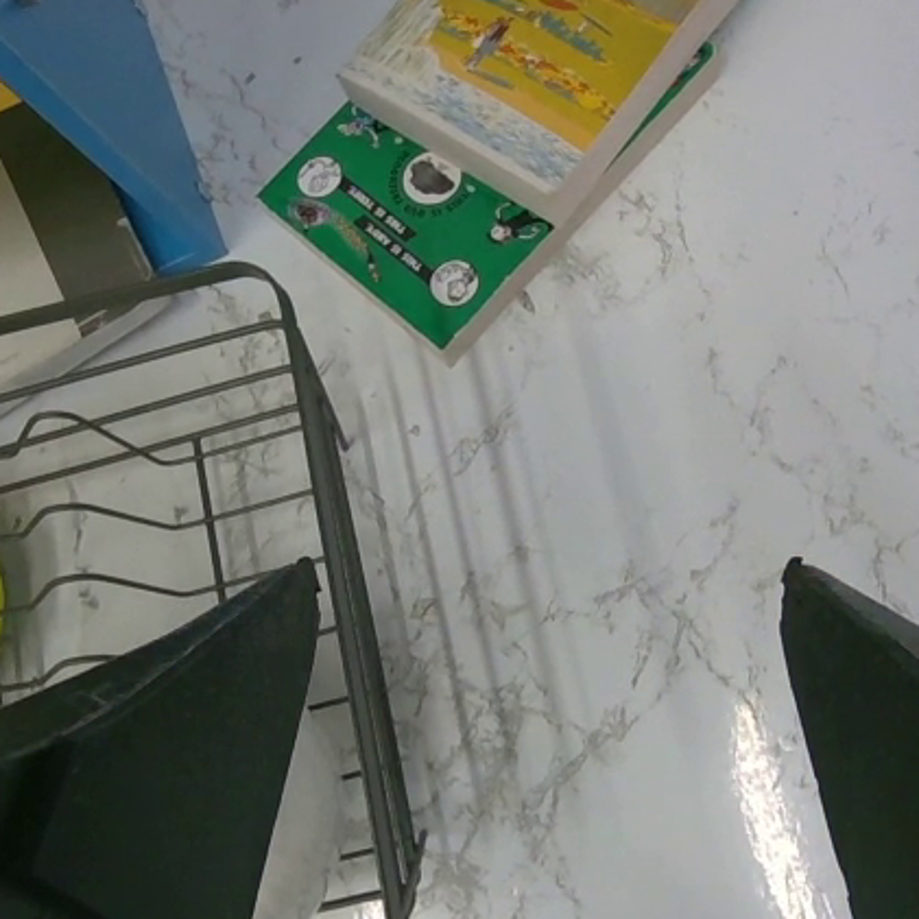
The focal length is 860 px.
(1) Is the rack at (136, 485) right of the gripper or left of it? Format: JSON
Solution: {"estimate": "left"}
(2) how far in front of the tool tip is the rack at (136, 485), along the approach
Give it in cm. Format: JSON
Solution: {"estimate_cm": 17.9}
